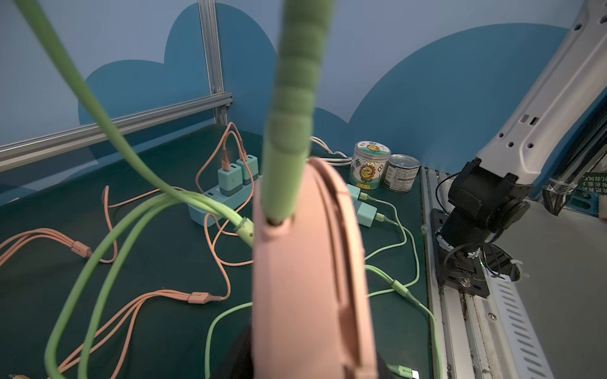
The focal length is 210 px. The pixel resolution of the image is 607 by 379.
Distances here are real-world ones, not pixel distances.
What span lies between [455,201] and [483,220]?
0.140ft

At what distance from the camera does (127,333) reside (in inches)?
9.22

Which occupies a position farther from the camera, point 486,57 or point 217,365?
point 486,57

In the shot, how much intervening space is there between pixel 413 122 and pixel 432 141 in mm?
78

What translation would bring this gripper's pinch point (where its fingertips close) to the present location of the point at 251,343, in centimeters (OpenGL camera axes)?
(-1.8, 0.2, 1.6)

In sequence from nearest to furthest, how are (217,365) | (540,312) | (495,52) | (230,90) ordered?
(217,365)
(540,312)
(495,52)
(230,90)

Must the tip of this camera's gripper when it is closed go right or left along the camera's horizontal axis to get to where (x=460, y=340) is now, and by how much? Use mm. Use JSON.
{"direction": "right", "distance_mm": 206}

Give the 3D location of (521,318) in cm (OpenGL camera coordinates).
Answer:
(31.7, -14.9, -30.1)

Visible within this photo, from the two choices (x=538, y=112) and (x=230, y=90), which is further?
(x=230, y=90)

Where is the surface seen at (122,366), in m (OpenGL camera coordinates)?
(-0.178, -0.151, -0.212)

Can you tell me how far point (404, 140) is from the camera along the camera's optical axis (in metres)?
0.617

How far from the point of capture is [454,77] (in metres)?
0.514

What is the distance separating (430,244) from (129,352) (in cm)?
45.8

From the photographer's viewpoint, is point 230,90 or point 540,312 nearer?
point 540,312

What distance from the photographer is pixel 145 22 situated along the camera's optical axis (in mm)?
468

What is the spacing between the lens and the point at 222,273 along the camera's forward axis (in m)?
0.302

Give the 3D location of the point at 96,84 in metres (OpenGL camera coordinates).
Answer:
(-0.409, 0.230, -0.429)

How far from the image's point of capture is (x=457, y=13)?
46.0cm

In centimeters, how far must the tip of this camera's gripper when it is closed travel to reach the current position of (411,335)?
24.5

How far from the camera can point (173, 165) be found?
50.0cm

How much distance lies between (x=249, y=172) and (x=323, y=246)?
36.6cm

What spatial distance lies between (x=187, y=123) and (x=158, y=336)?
1.856 ft

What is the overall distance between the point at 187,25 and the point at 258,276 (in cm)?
72.0

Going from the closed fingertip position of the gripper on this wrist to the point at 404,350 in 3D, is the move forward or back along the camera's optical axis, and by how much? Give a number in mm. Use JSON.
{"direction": "forward", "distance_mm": 159}

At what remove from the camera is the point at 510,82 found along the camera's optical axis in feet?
1.597

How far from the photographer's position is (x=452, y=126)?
0.564 metres

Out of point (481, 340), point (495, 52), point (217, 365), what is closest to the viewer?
point (217, 365)
